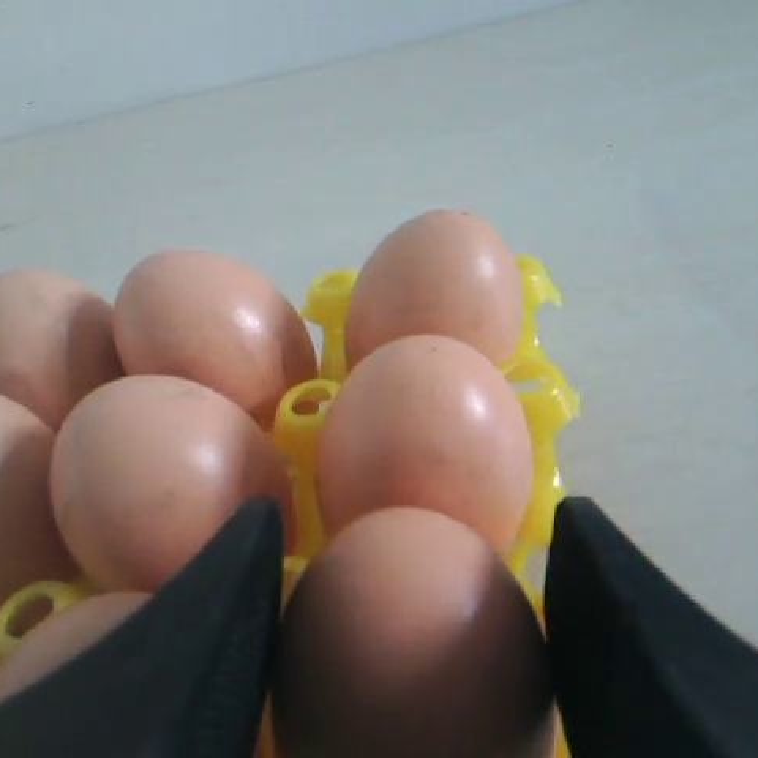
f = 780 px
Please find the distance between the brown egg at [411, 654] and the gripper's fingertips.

33 mm

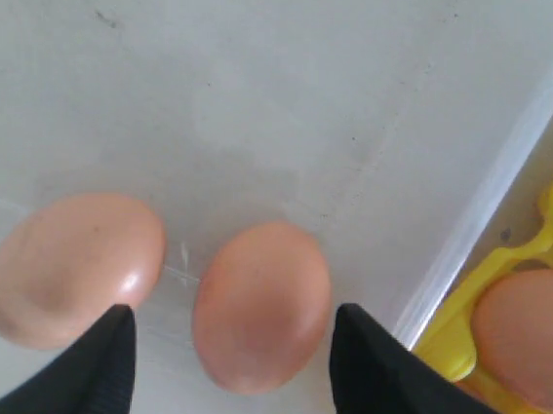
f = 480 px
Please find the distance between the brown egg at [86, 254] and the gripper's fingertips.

47 mm

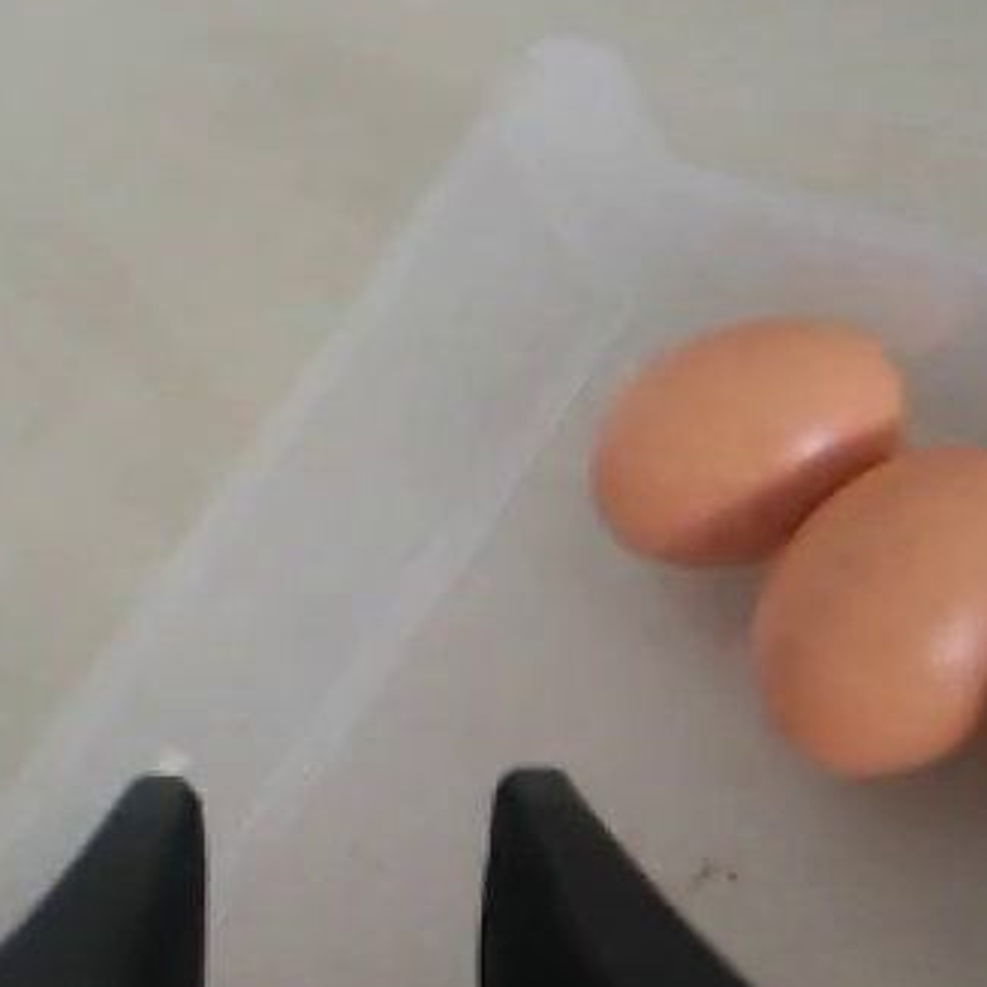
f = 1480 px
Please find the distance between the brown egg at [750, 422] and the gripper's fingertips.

164 mm

